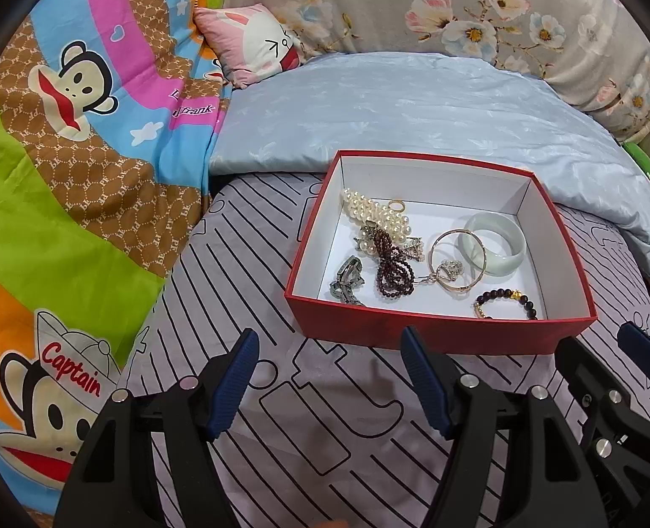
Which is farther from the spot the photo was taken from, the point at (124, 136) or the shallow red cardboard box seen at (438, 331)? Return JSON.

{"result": "point at (124, 136)"}

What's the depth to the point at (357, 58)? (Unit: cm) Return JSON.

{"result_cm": 69.3}

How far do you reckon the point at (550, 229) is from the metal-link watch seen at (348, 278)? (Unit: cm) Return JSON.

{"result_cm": 21.0}

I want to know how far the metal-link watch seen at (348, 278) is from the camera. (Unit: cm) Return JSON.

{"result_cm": 22.3}

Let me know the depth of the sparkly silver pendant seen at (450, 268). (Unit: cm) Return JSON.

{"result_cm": 22.6}

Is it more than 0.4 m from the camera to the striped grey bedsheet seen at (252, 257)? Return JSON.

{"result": false}

